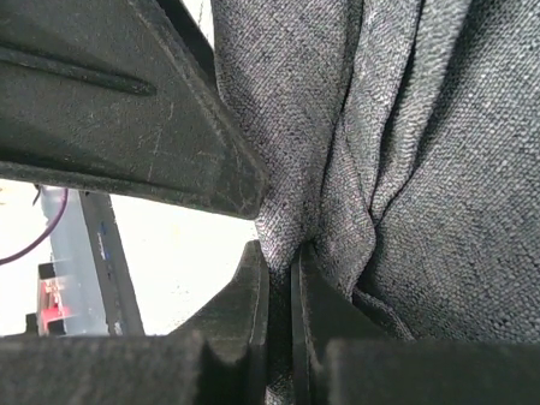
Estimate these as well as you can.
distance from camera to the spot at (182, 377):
1.3 inches.
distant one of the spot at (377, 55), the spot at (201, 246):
The spot at (201, 246).
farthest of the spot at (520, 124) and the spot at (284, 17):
The spot at (284, 17).
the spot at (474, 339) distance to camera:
4.1 inches.
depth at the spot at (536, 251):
3.5 inches.
